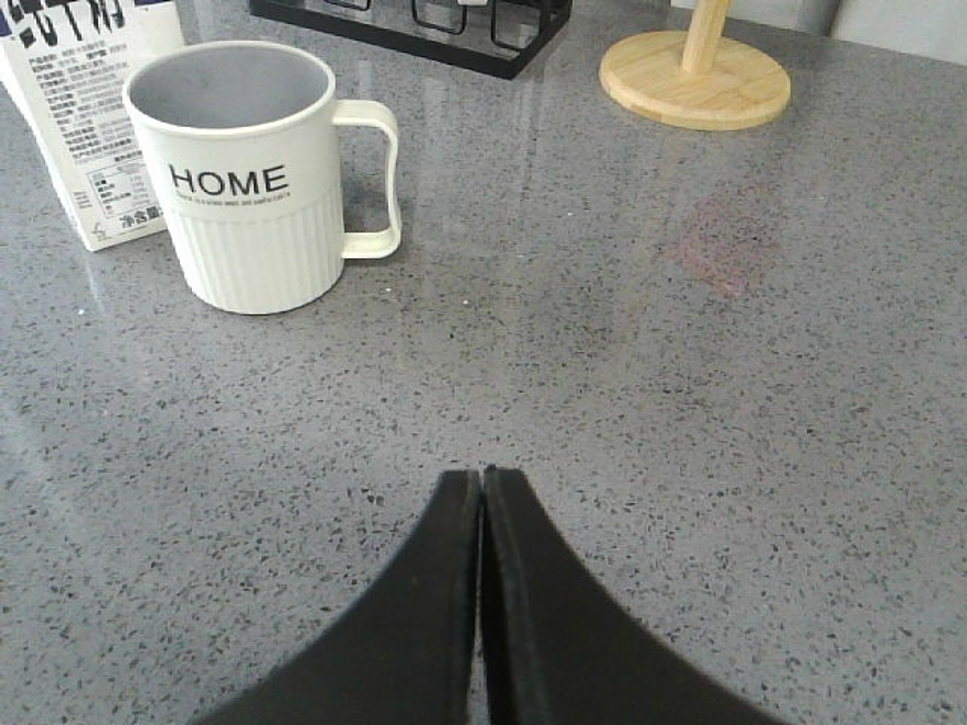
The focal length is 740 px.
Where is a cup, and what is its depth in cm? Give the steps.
Pixel: (266, 101)
Edges: (235, 41), (323, 294)
Span in the image = √((323 - 235)² + (294 - 41)²) = 268 px
Real span ≈ 11.8 cm
Depth = focal length × real span / span in the image = 740 × 11.8 / 268 = 32.6 cm
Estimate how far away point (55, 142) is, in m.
0.325
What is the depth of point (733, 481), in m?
0.294
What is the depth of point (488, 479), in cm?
10.9
